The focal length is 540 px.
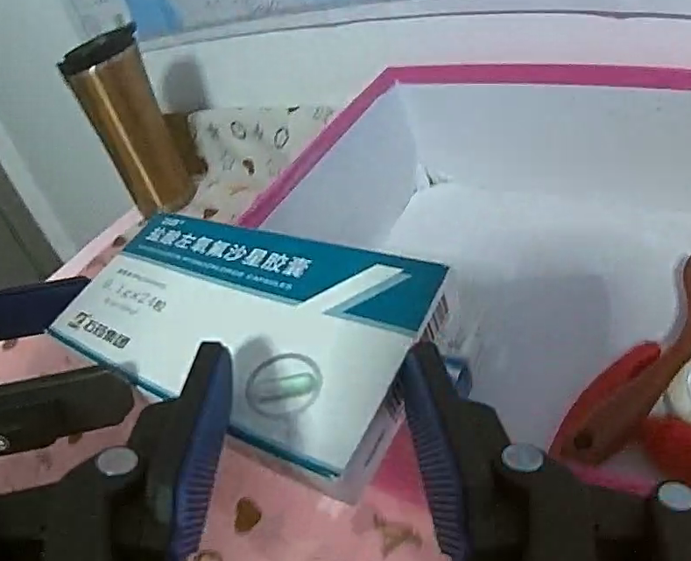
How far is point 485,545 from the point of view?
2.76 inches

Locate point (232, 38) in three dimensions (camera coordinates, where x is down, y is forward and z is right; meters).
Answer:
(-0.247, 0.505, -0.115)

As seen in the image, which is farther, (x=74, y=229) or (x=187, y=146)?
(x=74, y=229)

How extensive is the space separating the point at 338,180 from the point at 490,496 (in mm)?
287

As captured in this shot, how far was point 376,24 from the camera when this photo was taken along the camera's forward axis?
0.40 meters

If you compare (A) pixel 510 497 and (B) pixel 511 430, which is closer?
(A) pixel 510 497

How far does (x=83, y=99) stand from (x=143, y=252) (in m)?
0.36

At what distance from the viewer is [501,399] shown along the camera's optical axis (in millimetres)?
285

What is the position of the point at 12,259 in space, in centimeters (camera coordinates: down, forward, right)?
(-4.0, 131.1, -93.0)

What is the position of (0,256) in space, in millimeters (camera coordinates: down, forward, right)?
(-46, 1283, -956)

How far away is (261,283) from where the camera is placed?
0.513ft

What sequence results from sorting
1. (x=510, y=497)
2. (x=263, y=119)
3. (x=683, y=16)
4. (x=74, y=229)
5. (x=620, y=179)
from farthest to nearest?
1. (x=74, y=229)
2. (x=263, y=119)
3. (x=620, y=179)
4. (x=683, y=16)
5. (x=510, y=497)

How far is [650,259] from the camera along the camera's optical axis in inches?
12.02

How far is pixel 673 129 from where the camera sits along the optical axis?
27.7 cm

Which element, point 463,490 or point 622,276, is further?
point 622,276

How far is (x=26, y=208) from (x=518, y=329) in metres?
1.40

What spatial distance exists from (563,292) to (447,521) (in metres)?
0.26

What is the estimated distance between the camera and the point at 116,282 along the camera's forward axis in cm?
17.7

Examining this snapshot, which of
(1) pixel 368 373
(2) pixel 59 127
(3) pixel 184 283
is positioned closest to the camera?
(1) pixel 368 373

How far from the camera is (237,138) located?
54.5 cm

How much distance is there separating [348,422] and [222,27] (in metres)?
0.49

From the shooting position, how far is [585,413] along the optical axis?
0.778 ft

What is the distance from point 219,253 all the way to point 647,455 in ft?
0.69
